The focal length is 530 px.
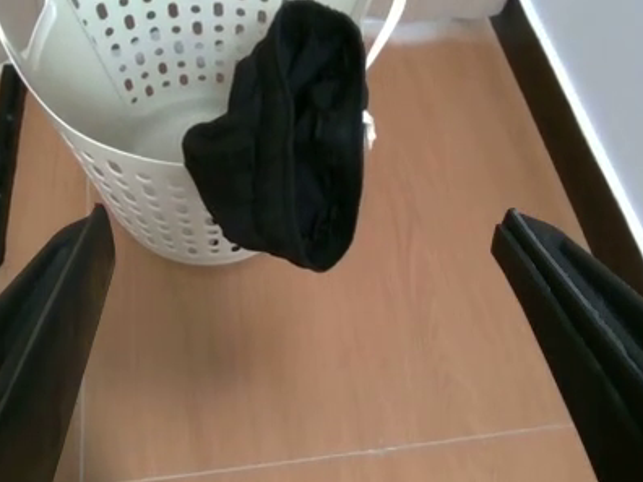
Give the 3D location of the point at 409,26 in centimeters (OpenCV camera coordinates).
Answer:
(17.6, -43.7, 111.7)

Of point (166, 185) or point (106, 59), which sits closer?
point (166, 185)

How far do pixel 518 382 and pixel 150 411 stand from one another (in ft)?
1.69

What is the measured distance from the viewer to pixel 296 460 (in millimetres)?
685

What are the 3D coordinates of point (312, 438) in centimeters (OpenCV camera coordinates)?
(-1.3, 26.2, 70.2)

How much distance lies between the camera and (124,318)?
0.75 metres

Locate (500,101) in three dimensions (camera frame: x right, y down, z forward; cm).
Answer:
(33.6, -26.5, 105.7)

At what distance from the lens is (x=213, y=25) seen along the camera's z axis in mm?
809

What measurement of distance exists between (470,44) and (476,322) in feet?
2.02

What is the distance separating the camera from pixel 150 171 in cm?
53.3

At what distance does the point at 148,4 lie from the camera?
74.5cm

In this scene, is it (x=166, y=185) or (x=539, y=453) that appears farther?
(x=539, y=453)

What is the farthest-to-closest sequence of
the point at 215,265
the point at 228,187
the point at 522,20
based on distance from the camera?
the point at 522,20
the point at 215,265
the point at 228,187

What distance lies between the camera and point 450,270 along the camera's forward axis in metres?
0.86

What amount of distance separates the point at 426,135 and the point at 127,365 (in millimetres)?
648

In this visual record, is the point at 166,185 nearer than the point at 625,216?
Yes

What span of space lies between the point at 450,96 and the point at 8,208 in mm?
816

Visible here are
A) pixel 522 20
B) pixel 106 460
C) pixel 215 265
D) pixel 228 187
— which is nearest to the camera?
pixel 228 187

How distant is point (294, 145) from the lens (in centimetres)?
50.1

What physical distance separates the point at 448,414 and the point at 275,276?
0.32 metres

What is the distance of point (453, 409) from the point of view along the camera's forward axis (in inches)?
29.40

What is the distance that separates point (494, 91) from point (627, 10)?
0.27m

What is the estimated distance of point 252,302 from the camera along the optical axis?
791mm
